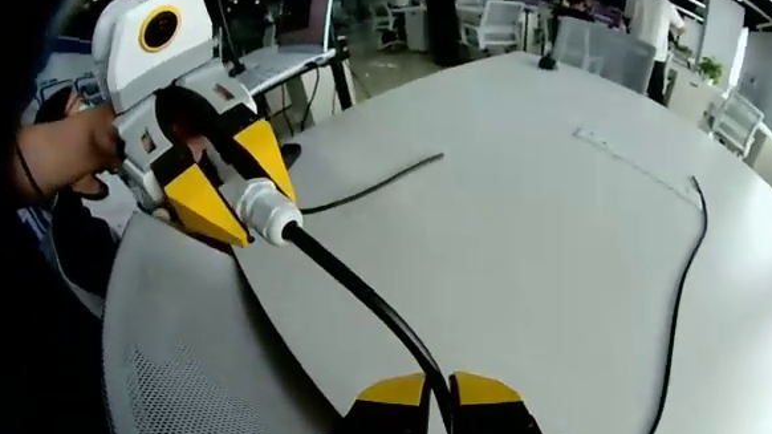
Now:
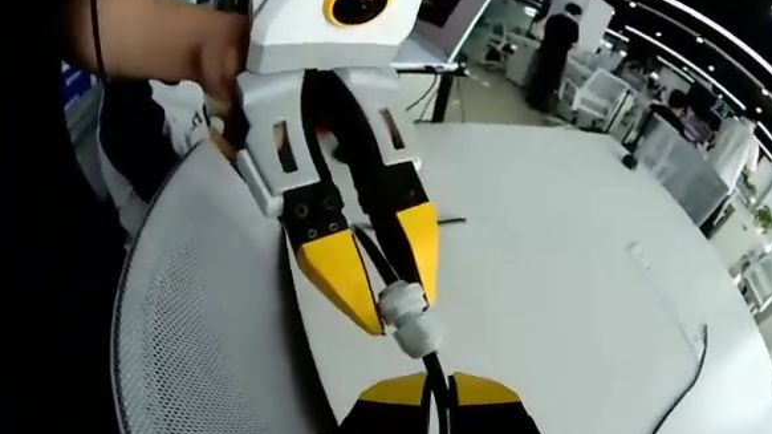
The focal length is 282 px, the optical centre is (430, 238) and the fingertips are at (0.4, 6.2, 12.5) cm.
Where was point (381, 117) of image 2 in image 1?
[214, 91]
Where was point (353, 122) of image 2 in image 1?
[192, 103]
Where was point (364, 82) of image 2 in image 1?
[195, 78]
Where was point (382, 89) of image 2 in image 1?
[210, 74]
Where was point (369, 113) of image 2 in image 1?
[204, 93]
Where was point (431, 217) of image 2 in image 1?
[266, 129]
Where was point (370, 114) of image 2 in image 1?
[205, 93]
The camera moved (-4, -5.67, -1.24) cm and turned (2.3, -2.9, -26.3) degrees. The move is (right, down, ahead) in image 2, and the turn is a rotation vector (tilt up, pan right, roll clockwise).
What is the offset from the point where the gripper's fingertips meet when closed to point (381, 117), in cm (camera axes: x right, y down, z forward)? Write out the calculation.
Match in image 1: (214, 91)
Lens distortion: too large to triangulate
Depth ≈ 13.5 cm
Right of the camera ≈ -2.6 cm
Down from the camera ≈ -6.3 cm
From the fingertips = (right, down, depth) - fingertips = (-2.6, -6.3, 13.5) - (0.4, 6.2, 12.5) = (-3.0, -12.5, 1.0) cm
Between the fingers? no
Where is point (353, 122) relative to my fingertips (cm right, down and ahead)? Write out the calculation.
Match in image 1: (192, 103)
Lens distortion: too large to triangulate
Depth ≈ 13.4 cm
Right of the camera ≈ -4.0 cm
Down from the camera ≈ -6.0 cm
From the fingertips = (right, down, depth) - fingertips = (-4.0, -6.0, 13.4) - (0.4, 6.2, 12.5) = (-4.4, -12.2, 0.9) cm
Between the fingers? no
